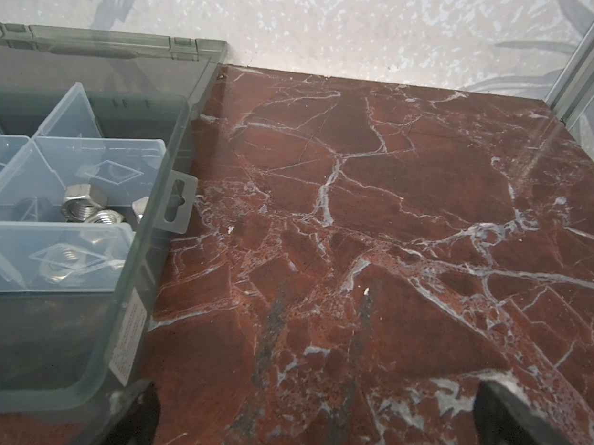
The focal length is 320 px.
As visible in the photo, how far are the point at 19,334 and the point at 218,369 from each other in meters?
0.11

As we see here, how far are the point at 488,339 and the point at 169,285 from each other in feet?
0.64

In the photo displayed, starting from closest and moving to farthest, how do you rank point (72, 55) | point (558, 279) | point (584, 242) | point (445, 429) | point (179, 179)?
point (445, 429) → point (179, 179) → point (558, 279) → point (584, 242) → point (72, 55)

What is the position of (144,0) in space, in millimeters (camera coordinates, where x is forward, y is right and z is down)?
(384, -180, -248)

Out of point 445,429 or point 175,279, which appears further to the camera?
point 175,279

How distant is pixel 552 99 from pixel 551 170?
0.540ft

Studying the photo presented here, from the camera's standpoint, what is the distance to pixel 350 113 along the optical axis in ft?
1.11

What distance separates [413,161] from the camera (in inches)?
11.60

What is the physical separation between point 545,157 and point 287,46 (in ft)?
1.04

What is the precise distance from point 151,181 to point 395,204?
0.18 metres

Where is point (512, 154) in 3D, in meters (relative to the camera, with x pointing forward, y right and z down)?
(0.314, 0.218, -0.065)

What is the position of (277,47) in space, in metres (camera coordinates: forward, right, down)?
(0.408, -0.025, -0.210)

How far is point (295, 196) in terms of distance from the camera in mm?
258

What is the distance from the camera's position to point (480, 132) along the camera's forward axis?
1.095ft

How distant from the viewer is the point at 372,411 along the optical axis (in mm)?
165

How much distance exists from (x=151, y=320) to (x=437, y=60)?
0.42m

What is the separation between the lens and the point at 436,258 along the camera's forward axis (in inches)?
8.96

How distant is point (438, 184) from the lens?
0.28m

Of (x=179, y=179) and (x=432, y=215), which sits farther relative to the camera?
(x=432, y=215)

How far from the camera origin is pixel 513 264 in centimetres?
22.7

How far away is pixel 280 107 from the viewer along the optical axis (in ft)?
1.11

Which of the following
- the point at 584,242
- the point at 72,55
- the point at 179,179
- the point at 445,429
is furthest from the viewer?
the point at 72,55

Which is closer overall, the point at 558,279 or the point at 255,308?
the point at 255,308
